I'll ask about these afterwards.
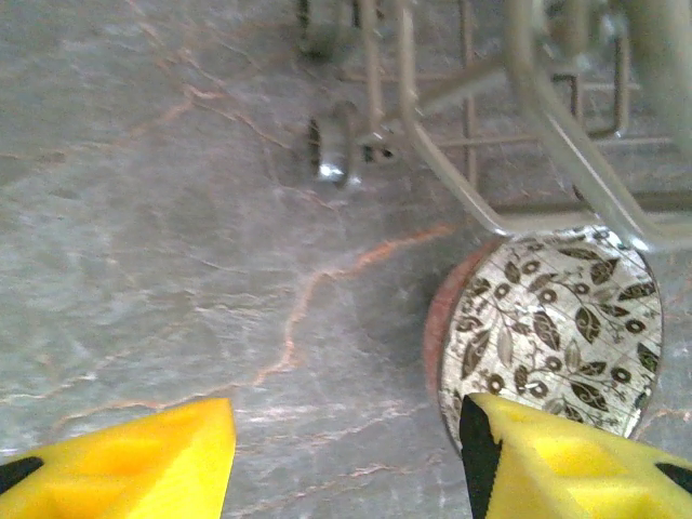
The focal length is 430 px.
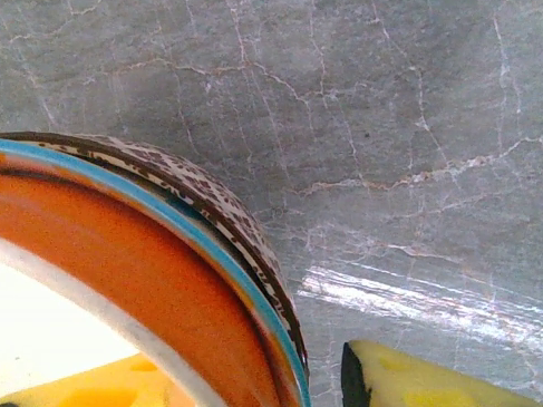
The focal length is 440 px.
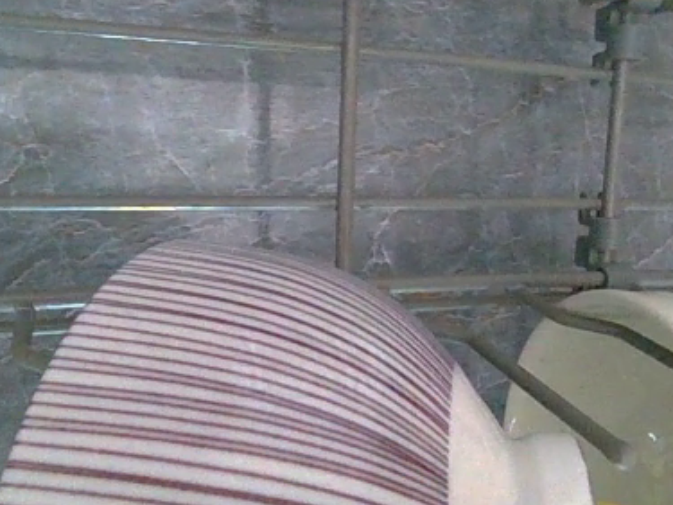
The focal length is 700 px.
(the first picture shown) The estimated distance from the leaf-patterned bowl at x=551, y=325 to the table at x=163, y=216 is 19.6cm.
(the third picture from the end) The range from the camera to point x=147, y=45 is 16.8cm.
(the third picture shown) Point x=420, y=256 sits 23.9cm from the camera.
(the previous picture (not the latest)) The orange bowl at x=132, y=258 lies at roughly 6.5cm from the camera.
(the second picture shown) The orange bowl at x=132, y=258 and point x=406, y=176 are 9.7cm apart.
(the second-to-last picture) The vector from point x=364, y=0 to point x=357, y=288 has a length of 9.3cm.
